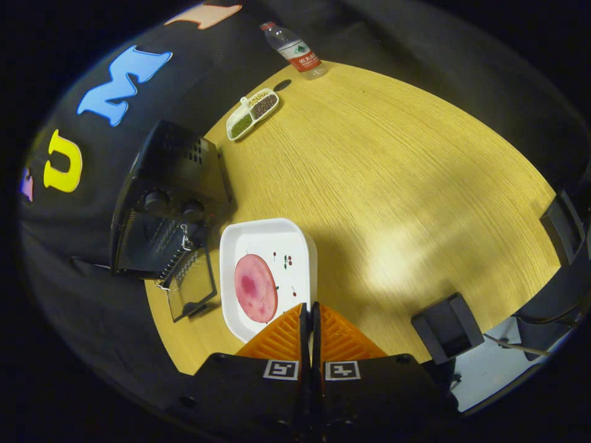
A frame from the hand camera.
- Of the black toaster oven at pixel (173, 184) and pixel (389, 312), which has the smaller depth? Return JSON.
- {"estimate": "pixel (389, 312)"}
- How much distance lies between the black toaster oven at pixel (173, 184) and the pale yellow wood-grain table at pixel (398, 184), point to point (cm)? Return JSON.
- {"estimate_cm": 27.5}
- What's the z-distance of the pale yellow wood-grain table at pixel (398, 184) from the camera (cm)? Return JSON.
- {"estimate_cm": 16.9}
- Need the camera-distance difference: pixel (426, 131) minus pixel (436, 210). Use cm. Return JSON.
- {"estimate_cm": 2.5}
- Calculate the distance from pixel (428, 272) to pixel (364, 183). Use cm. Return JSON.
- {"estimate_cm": 11.9}
